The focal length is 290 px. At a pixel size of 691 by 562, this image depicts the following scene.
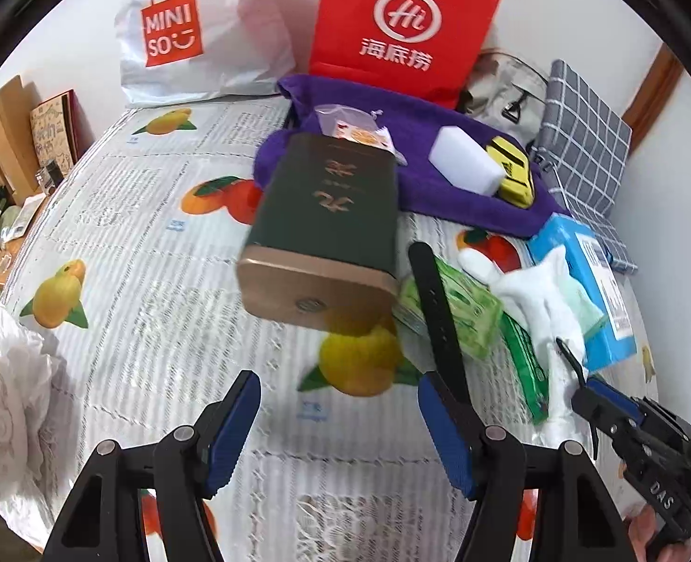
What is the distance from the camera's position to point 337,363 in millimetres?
172

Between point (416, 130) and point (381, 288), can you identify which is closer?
point (381, 288)

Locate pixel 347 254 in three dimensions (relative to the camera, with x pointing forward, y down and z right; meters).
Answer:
(0.138, -0.013, 0.001)

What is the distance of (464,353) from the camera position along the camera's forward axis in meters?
0.174

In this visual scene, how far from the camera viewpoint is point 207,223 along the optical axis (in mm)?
206

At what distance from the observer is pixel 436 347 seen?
0.571 feet

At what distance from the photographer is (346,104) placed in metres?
0.333

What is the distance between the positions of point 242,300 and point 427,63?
39.2cm

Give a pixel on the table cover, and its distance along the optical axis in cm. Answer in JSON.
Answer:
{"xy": [124, 266], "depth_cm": 17.2}

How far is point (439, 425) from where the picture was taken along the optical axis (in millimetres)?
86

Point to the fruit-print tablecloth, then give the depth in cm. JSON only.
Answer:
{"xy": [156, 256], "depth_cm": 18.2}

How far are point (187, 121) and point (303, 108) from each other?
14.5cm

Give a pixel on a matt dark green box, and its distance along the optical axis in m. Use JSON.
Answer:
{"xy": [329, 209], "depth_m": 0.150}

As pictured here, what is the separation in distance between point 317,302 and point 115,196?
0.760 feet

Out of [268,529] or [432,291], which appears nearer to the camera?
[268,529]

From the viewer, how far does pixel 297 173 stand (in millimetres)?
162

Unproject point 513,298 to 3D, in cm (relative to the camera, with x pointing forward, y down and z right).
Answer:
(20.4, 1.2, 13.6)

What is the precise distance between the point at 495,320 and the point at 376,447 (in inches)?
4.74

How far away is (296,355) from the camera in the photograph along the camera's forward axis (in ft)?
0.557

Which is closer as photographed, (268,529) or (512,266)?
(268,529)
